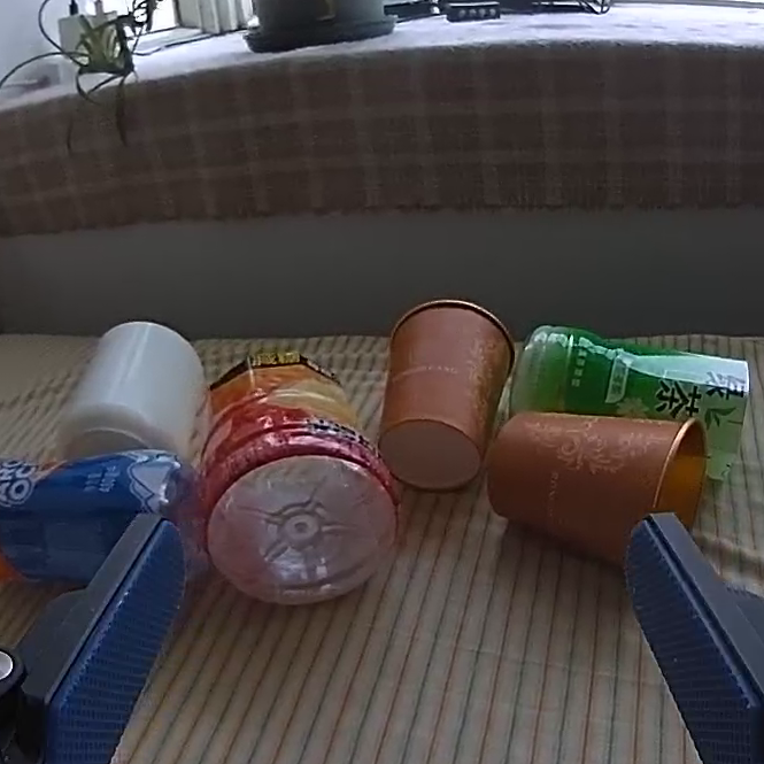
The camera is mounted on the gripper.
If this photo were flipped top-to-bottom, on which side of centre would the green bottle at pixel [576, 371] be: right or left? Right.
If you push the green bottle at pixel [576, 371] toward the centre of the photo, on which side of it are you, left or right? Right.
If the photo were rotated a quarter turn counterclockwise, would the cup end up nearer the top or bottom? Top.
